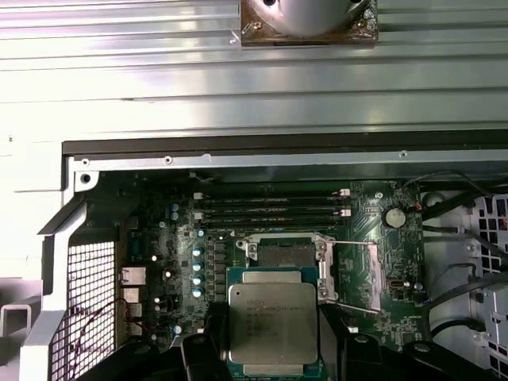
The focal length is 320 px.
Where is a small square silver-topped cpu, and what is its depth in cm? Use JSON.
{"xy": [272, 315], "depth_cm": 15.1}
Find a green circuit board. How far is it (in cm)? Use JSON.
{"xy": [207, 217], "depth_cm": 32.6}
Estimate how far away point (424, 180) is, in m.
0.341
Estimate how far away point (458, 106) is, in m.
0.348
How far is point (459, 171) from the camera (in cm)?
29.0
